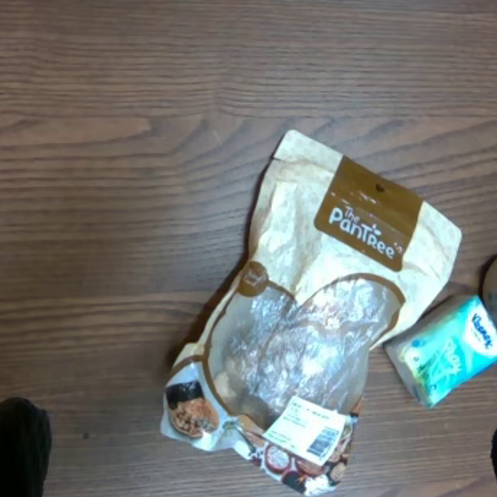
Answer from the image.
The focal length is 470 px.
[INFO] the white label sticker above/below tool axis (wrist cam): 0.162 metres down
[INFO] remaining TCP advance to the teal-green wrapper: 0.201 metres
[INFO] sideways move to the white label sticker: 0.025 metres right
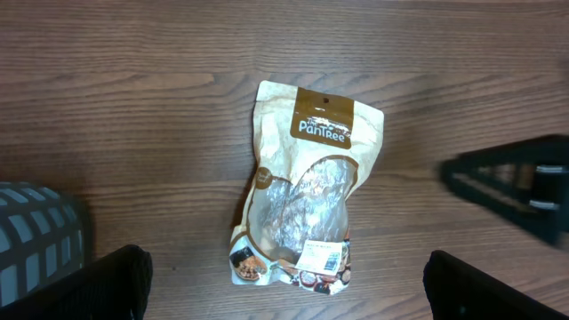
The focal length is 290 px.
[INFO] remaining TCP advance to the white label sticker: 0.164 metres
[INFO] sideways move to the white label sticker: 0.038 metres right
